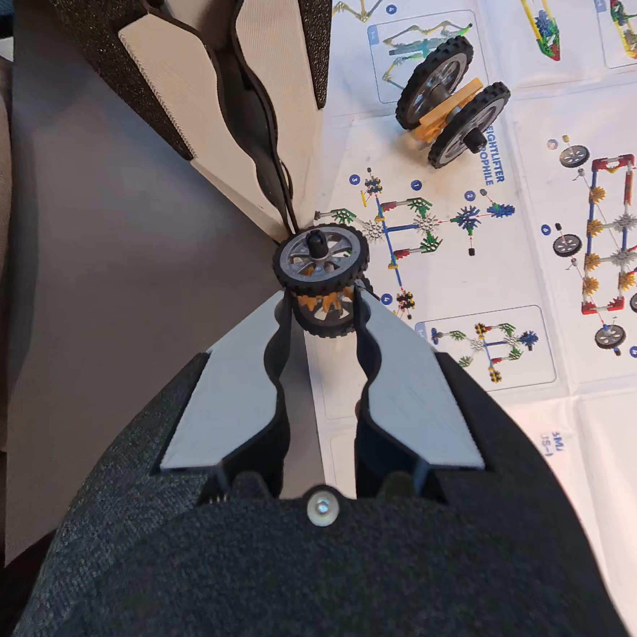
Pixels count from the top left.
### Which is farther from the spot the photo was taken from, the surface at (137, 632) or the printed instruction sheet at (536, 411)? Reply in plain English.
The printed instruction sheet at (536, 411), it's more distant.

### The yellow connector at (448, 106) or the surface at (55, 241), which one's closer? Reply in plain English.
The yellow connector at (448, 106), it seems.

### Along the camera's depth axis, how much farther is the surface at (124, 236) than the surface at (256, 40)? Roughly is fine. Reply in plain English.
Estimated 78 millimetres.

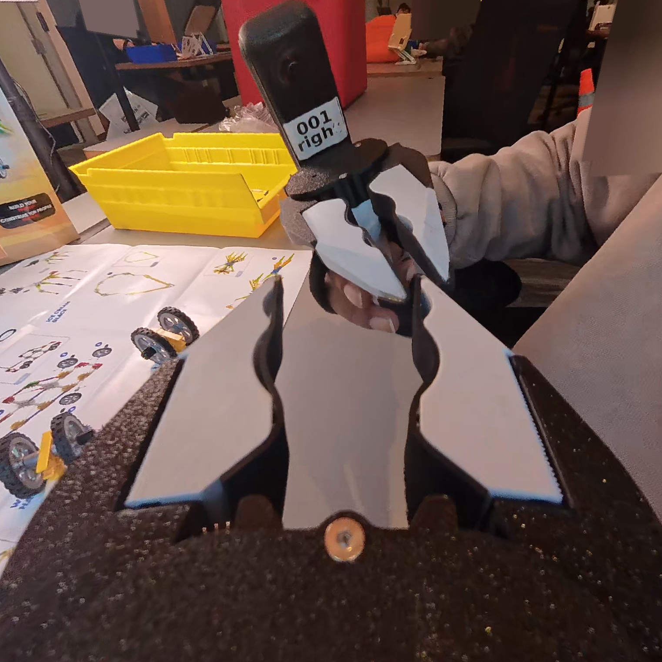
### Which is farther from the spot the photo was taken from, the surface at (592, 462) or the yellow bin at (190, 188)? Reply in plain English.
The yellow bin at (190, 188), it's more distant.

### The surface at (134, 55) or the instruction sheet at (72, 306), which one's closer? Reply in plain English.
The instruction sheet at (72, 306), it seems.

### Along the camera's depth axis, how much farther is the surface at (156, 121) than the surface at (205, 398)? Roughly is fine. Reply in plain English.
Estimated 3112 millimetres.

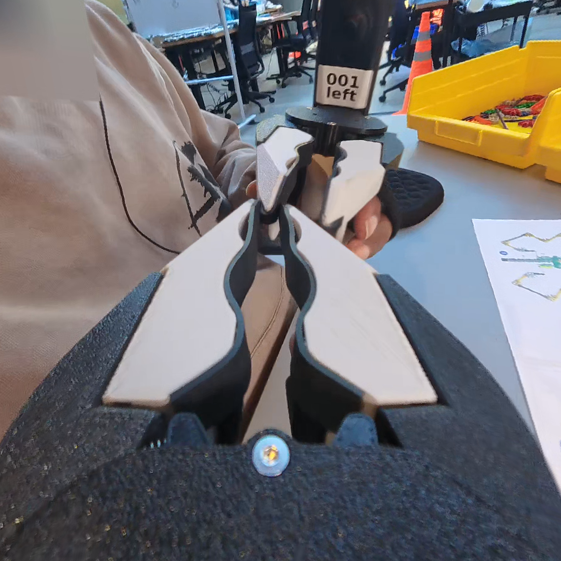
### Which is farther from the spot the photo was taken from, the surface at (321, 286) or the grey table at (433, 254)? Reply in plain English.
The grey table at (433, 254), it's more distant.

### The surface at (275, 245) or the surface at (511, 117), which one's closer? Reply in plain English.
The surface at (275, 245), it seems.

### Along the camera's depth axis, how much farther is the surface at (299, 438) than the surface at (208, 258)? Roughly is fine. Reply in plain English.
Estimated 139 millimetres.

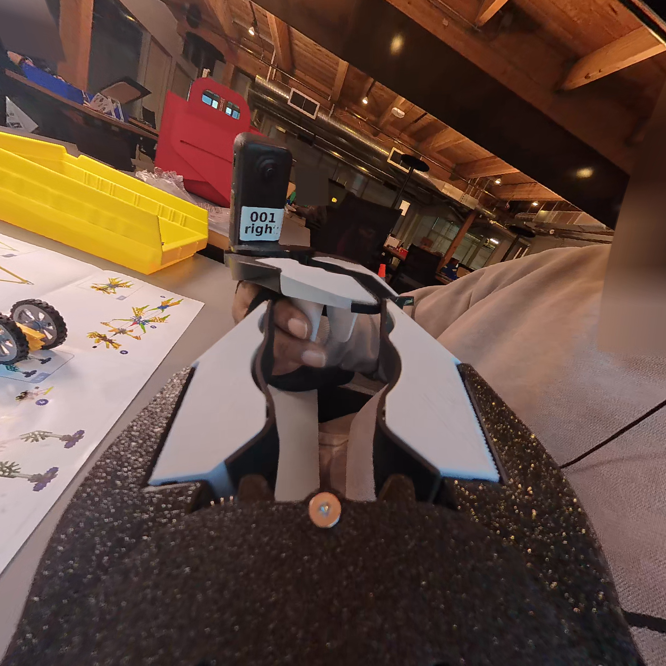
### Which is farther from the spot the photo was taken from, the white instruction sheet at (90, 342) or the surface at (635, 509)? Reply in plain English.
The white instruction sheet at (90, 342), it's more distant.

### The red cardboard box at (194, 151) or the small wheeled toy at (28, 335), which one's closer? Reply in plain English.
The small wheeled toy, it seems.

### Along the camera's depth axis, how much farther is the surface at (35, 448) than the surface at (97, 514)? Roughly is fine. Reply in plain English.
Estimated 131 millimetres.

